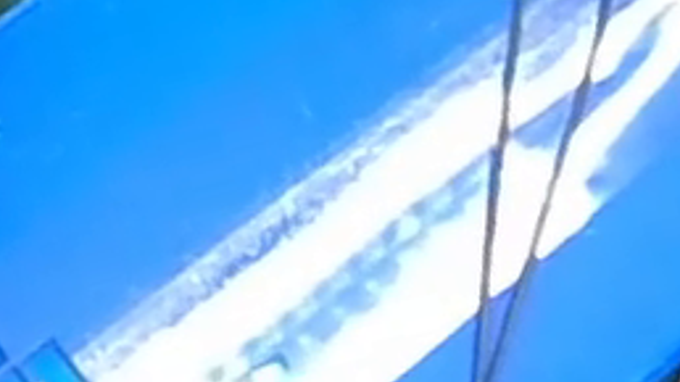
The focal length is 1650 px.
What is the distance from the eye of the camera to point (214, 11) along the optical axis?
1.214 ft

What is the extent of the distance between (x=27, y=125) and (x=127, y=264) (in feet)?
0.12

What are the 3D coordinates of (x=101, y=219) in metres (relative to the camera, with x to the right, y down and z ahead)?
(-0.051, 0.006, 0.357)

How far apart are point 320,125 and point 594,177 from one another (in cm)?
6.1

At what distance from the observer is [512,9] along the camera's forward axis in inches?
14.43

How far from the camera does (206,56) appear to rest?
1.207ft

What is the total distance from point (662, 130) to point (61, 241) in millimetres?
133

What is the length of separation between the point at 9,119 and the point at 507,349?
0.390 feet

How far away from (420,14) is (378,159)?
35mm

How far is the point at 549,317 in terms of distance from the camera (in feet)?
1.16

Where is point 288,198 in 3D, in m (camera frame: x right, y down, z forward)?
(-0.011, 0.002, 0.359)

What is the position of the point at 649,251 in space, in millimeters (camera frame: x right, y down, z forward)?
(67, 13, 355)

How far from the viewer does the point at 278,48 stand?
0.37 m

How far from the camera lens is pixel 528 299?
353 mm

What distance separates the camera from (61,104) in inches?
14.30

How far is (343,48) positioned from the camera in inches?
14.46

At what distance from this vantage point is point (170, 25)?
0.37 metres
